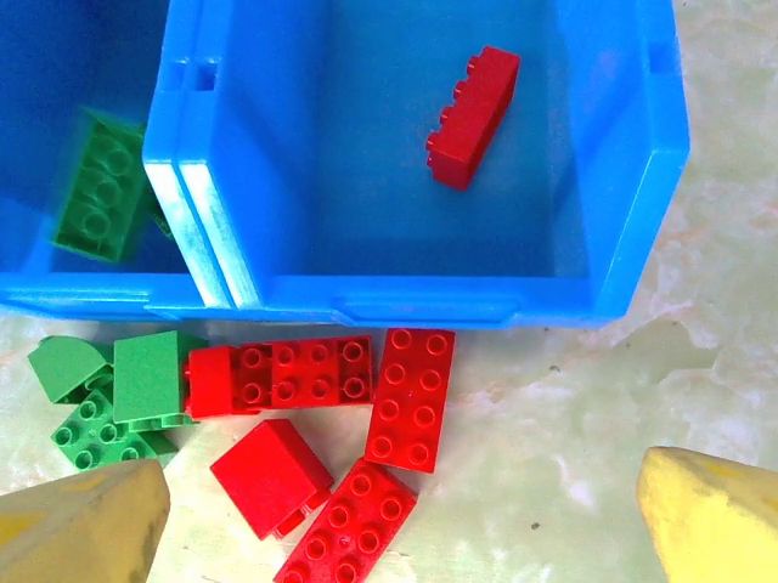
<question>Edge to edge, how wide is the loose red brick at (411,398) in inches? Return JSON.</question>
<answer>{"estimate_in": 1.2}</answer>
<question>How long is the loose red brick at (411,398) physically in inches? Return JSON.</question>
<answer>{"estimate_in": 2.4}</answer>
<question>Measure the straight-line distance from the single red brick at (473,115) to the loose green bricks at (146,377). Report lengths in inches. Return JSON.</question>
<answer>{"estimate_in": 7.7}</answer>
<question>How far is the desk at (584,401) from where the picture was taken in inches? Return JSON.</question>
<answer>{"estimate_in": 8.8}</answer>
<question>Please report the distance between the lens and the single red brick at (473,115). Report lengths in inches. Return JSON.</question>
<answer>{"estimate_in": 8.9}</answer>
